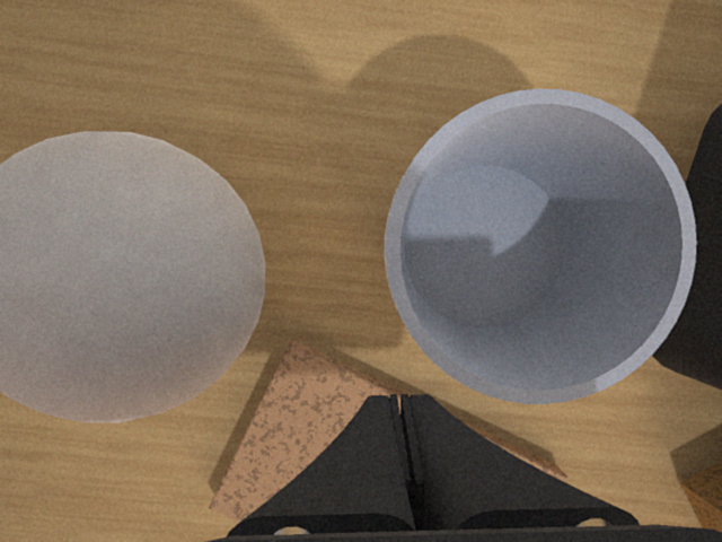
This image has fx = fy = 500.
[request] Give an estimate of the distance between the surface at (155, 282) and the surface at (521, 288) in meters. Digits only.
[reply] 0.102
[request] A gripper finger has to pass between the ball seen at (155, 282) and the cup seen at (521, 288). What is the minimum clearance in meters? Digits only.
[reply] 0.029
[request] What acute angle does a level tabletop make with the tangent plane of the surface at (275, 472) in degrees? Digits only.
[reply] 0
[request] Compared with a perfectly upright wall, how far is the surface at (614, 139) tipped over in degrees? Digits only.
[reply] 3
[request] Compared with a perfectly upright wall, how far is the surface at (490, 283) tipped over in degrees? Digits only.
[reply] 90
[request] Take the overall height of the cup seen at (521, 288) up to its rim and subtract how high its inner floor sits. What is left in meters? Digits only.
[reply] 0.043
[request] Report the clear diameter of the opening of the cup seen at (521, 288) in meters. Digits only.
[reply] 0.060
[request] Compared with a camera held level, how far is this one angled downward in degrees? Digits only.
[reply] 86
